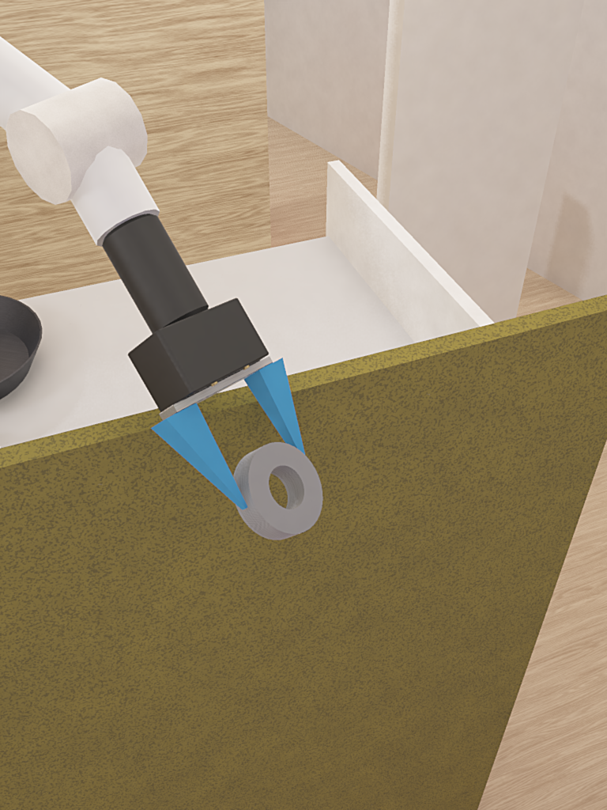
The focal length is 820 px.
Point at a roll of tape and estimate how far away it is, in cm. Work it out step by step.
Location: (295, 482)
Opposite edges: (256, 449), (298, 533)
Apparent size = sqrt((298 - 256)^2 + (533 - 449)^2) = 94 px
Actual size: about 6.5 cm
Distance from the camera = focal length * actual size / apparent size = 820 * 6.5 / 94 = 56.7 cm
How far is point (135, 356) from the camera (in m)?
0.56
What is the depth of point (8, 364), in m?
1.13
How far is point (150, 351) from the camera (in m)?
0.55
